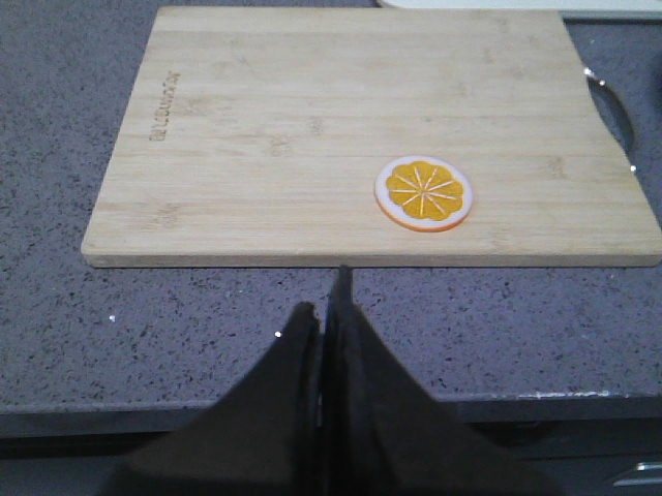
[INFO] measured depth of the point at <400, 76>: 0.374 meters
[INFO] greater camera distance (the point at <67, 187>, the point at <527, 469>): the point at <67, 187>
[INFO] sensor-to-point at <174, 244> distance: 0.283 meters
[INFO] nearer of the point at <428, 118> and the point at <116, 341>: the point at <116, 341>
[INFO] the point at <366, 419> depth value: 0.074 meters
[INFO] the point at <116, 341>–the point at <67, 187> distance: 0.119 meters
